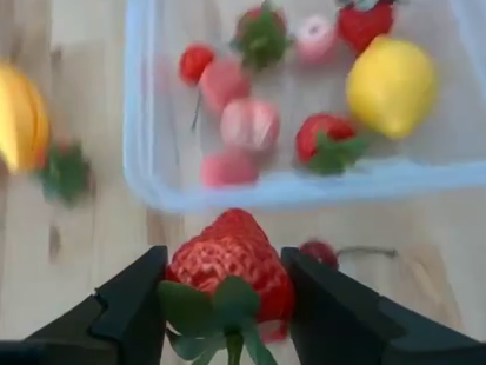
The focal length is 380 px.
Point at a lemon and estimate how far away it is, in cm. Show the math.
Location: (391, 86)
Opposite edges: (359, 58), (426, 114)
Size in pixels = sqrt((426 - 359)^2 + (114 - 58)^2) = 87 px
Real size ≈ 4.4 cm
Distance from the camera = focal length * real size / size in pixels = 380 * 4.4 / 87 = 19.2 cm
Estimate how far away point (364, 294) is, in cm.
7.6
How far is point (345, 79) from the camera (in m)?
0.237
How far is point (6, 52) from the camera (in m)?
0.302
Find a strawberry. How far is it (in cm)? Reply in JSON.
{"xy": [230, 267], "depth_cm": 8.7}
